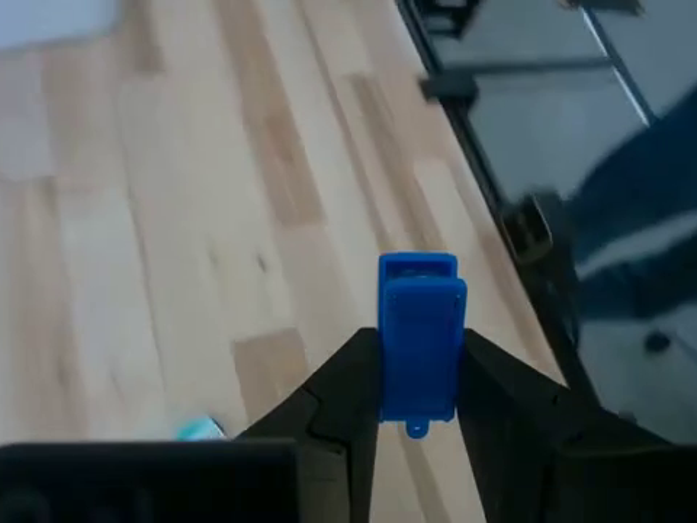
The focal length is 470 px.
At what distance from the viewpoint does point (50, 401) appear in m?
0.279

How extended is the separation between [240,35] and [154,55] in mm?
75

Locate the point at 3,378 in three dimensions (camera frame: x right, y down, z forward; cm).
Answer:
(-19.7, 6.7, 27.9)

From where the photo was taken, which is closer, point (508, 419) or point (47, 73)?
point (508, 419)

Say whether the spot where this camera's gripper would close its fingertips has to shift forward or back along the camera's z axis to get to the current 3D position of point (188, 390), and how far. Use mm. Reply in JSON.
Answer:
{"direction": "forward", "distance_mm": 187}

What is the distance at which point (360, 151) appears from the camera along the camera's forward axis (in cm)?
39.4

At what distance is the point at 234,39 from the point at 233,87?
0.175 feet

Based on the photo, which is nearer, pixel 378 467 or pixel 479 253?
pixel 378 467

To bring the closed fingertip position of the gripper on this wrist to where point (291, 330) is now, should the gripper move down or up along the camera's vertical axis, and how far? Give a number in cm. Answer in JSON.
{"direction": "down", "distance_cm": 2.7}

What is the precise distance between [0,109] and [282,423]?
38.7cm

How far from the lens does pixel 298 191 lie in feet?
1.207

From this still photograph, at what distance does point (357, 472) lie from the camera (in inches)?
2.61

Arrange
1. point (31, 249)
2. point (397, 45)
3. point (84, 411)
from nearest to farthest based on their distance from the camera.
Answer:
1. point (84, 411)
2. point (31, 249)
3. point (397, 45)

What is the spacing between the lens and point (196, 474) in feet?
0.117

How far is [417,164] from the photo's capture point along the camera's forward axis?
1.317ft

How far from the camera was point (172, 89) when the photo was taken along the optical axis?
0.380 m

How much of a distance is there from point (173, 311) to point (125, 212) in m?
0.079

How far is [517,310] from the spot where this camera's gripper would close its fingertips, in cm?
28.3

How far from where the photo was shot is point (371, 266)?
1.163ft

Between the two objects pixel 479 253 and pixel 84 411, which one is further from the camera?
pixel 479 253

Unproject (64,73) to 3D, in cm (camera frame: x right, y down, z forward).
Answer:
(-21.3, -14.2, 36.6)

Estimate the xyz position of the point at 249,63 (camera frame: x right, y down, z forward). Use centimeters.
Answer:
(-8.4, -16.9, 40.6)

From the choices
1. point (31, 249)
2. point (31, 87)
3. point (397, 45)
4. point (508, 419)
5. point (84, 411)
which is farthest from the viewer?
point (397, 45)

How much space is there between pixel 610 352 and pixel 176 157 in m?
0.390

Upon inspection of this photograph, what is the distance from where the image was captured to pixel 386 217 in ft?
1.228

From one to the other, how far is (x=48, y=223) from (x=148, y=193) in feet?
0.210

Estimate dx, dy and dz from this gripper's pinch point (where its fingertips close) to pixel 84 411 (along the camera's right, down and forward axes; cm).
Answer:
(-17.0, 6.7, 17.2)
